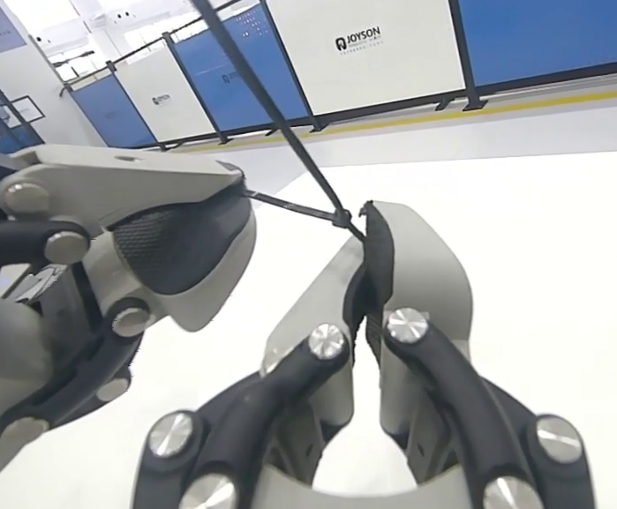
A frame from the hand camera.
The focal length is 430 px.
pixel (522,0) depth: 185 centimetres
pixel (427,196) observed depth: 48 centimetres
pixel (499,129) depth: 190 centimetres
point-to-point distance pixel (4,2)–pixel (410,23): 452 centimetres
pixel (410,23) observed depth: 227 centimetres
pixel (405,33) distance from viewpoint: 232 centimetres
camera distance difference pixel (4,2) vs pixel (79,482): 418 centimetres
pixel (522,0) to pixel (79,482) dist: 249 centimetres
